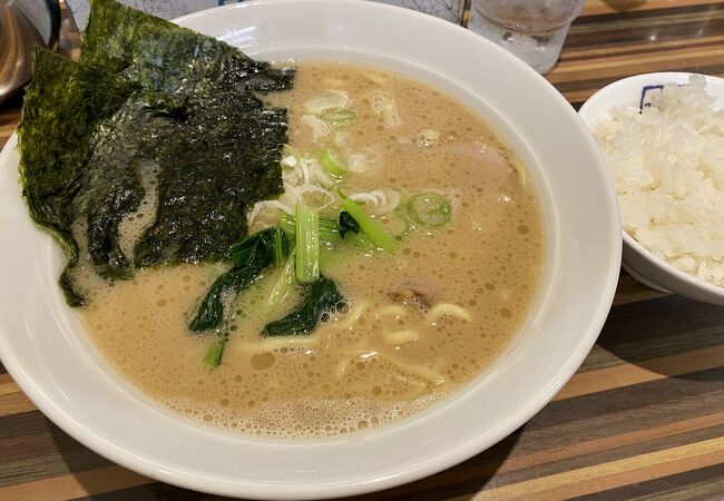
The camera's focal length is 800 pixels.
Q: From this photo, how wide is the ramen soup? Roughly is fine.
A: Roughly 16 centimeters
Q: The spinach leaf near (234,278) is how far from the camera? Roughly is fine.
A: Roughly 30 centimeters
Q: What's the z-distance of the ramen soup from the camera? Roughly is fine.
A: Roughly 30 centimeters
